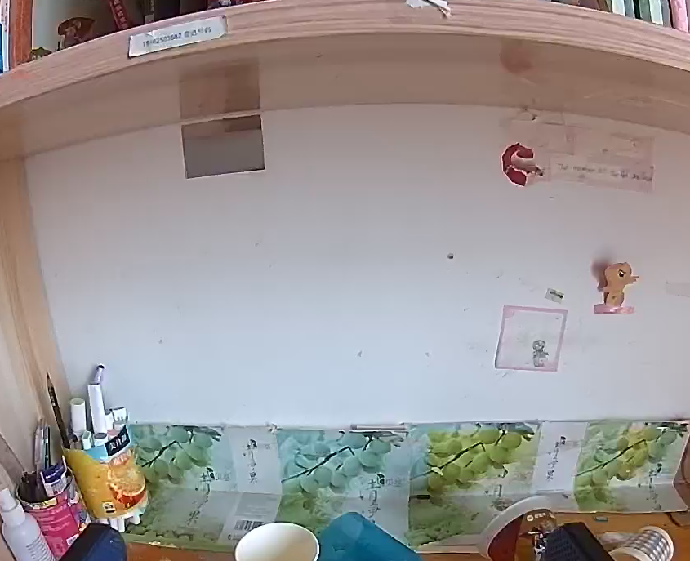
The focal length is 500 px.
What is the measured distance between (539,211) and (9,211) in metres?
0.558

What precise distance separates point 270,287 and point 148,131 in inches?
8.38

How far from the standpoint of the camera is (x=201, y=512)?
0.541m

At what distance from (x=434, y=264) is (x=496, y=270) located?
6.4 cm

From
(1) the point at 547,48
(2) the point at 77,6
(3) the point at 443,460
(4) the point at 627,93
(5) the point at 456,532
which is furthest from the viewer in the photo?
(3) the point at 443,460

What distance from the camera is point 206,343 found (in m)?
0.534

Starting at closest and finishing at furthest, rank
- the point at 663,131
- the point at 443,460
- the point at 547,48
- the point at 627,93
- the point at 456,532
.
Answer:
the point at 547,48 → the point at 627,93 → the point at 663,131 → the point at 456,532 → the point at 443,460

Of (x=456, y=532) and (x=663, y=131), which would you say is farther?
(x=456, y=532)

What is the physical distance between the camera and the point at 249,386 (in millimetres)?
543

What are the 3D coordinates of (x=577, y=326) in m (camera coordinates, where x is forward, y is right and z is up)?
(0.497, 0.249, -0.040)

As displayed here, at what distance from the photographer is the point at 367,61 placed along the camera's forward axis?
23.7 cm

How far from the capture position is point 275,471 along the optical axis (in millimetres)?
567

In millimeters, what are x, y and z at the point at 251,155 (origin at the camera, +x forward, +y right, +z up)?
(482, -90, 126)

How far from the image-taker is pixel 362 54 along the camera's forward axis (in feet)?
0.703

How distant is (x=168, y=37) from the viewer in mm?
173

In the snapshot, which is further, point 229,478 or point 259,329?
point 229,478

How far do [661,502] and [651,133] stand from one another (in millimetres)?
439

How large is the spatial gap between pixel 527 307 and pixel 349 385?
20.8 cm

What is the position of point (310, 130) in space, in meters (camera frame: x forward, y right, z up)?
(0.472, -0.032, 0.147)

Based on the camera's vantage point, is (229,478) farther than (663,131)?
Yes

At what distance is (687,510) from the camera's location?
473 millimetres

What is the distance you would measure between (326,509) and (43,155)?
533 mm

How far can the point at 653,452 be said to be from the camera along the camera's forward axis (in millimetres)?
519
